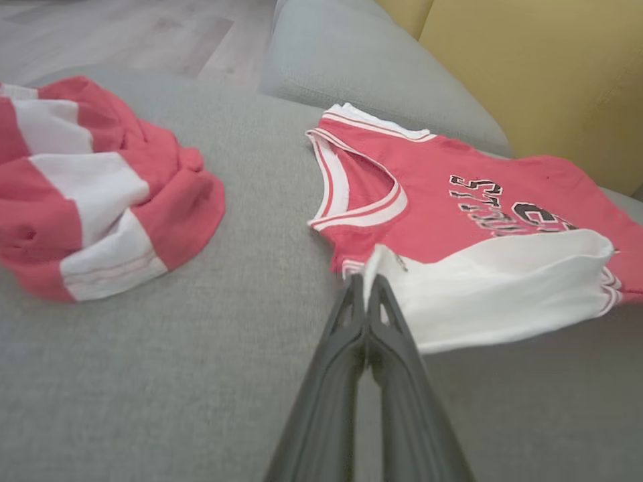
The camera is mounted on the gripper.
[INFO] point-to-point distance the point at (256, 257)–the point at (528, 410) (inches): 8.0
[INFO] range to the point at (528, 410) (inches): 7.5
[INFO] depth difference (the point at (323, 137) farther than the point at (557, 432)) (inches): 6.4
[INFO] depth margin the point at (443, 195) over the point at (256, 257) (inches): 3.8
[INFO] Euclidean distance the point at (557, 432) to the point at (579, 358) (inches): 2.6
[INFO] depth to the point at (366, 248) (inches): 8.9
